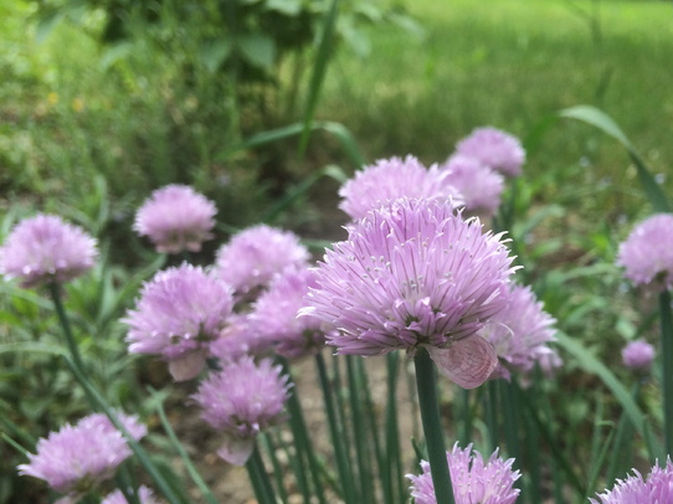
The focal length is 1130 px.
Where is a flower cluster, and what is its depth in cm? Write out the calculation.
Position in the image: (81, 454)
Opposite edges: (20, 473), (140, 423)
Span in the image = sqrt((140 - 20)^2 + (473 - 423)^2) = 130 px
Real span ≈ 3.4 cm
Distance from the camera = focal length * real span / span in the image = 1130 * 3.4 / 130 = 29.6 cm
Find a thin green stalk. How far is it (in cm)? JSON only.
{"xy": [441, 472], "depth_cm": 18.9}
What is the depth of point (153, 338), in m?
0.29
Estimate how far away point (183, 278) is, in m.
0.29
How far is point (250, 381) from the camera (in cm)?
28.4
